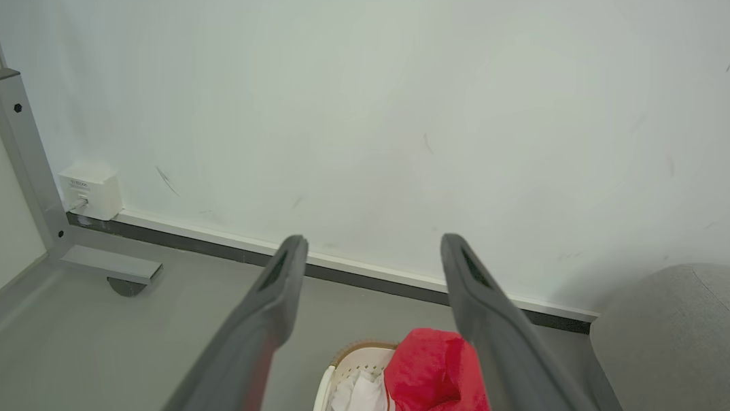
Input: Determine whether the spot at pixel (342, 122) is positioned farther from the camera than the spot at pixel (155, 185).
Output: no
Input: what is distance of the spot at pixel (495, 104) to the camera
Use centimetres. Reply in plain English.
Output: The depth of the spot at pixel (495, 104) is 53.8 cm.
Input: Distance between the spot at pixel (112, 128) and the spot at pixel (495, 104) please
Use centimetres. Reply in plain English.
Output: The distance separating the spot at pixel (112, 128) and the spot at pixel (495, 104) is roughly 68.4 cm.
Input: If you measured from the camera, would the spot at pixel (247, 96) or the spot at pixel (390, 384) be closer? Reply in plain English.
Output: In this photo, of the spot at pixel (247, 96) and the spot at pixel (390, 384), the one closer to the camera is the spot at pixel (390, 384).
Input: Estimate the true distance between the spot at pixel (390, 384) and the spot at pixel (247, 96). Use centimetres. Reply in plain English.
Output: The distance separating the spot at pixel (390, 384) and the spot at pixel (247, 96) is roughly 50.4 cm.
